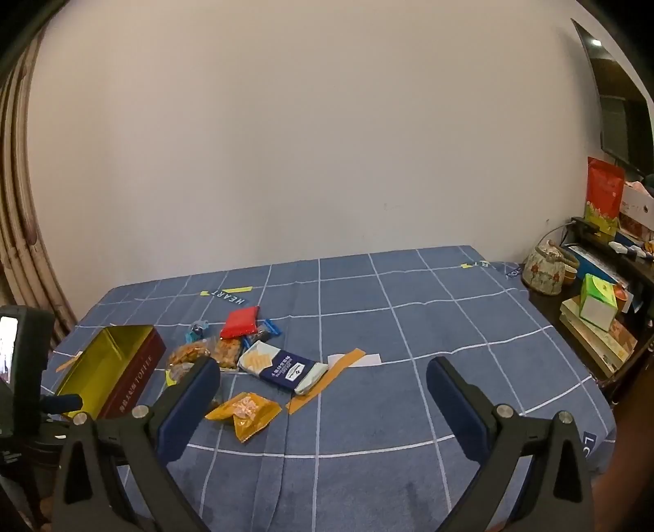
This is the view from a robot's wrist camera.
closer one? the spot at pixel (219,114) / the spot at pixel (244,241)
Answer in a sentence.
Between the spot at pixel (219,114) and the spot at pixel (244,241), the one closer to the camera is the spot at pixel (219,114).
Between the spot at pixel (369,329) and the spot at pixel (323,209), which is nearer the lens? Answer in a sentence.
Between the spot at pixel (323,209) and the spot at pixel (369,329), the one that comes first in depth is the spot at pixel (369,329).
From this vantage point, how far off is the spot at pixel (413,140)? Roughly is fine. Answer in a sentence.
From the lens, the spot at pixel (413,140) is about 496mm away.
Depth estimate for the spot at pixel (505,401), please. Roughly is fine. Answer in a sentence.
Along the camera's viewing axis, the spot at pixel (505,401) is 223mm out.
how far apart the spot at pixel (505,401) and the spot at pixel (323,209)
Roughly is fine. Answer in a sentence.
distance from the spot at pixel (505,401) to the spot at pixel (323,209) is roughly 533mm
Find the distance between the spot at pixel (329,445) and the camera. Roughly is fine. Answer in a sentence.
In this image, the depth of the spot at pixel (329,445) is roughly 229mm.
